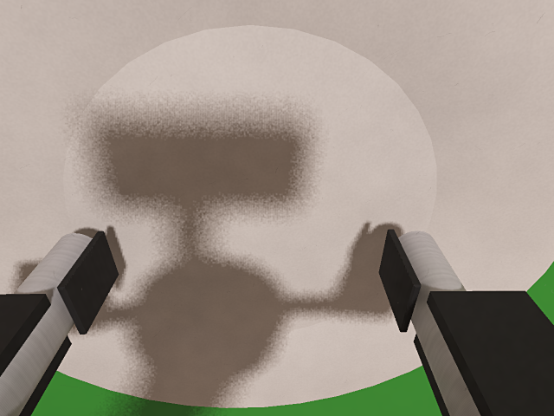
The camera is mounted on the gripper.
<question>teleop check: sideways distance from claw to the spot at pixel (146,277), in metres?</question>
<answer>0.042 metres left</answer>
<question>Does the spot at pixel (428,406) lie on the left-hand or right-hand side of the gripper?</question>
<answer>right</answer>
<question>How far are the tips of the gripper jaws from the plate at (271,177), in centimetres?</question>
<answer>2.6 centimetres</answer>
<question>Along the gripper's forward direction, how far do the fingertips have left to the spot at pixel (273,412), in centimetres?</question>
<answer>2.4 centimetres</answer>
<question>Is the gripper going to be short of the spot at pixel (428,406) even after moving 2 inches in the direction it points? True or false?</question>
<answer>false</answer>
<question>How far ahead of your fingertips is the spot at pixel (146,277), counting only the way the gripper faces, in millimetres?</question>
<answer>11 millimetres</answer>
